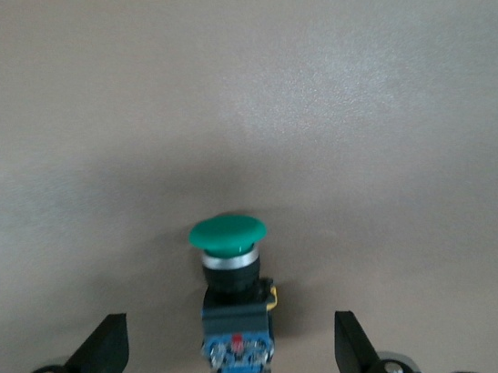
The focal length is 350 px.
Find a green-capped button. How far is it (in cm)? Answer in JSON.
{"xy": [227, 236], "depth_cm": 17.7}
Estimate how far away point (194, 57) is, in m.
0.181
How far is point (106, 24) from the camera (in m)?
0.178
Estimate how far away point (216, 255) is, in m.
0.177
